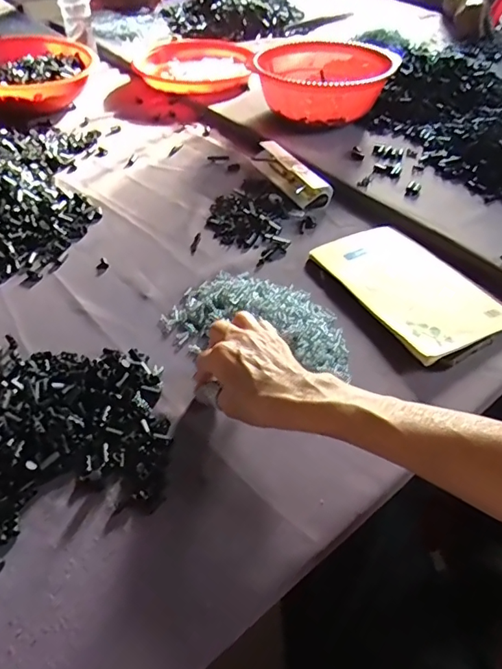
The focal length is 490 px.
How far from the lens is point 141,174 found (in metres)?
0.763

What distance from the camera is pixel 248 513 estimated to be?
1.231 feet

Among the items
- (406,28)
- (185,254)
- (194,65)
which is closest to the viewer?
(185,254)

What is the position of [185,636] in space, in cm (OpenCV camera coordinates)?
(-4.2, 19.4, 31.3)

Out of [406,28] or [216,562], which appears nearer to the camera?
[216,562]

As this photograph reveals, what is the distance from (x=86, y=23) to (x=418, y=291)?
3.281ft

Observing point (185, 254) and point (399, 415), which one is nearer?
point (399, 415)

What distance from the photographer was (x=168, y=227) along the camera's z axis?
66.3cm

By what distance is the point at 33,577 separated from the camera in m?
0.344

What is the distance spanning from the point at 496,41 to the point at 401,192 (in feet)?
2.627

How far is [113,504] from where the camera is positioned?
1.244 ft

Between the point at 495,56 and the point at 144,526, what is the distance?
51.93 inches

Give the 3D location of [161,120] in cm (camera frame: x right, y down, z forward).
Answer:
(-16.9, -40.3, 91.8)

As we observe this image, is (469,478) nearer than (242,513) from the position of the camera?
Yes

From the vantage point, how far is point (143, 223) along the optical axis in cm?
66.7

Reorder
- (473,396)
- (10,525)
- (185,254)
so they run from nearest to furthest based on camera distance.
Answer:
(10,525), (473,396), (185,254)

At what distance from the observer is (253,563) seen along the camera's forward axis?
34.2 cm

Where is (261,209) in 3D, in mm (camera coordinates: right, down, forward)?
(15, -173, 672)

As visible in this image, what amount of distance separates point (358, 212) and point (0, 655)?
2.011 feet

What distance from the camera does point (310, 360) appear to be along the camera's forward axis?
469 mm

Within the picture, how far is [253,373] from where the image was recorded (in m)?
0.375

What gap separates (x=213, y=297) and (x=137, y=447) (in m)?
0.194

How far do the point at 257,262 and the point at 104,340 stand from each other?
0.208 m
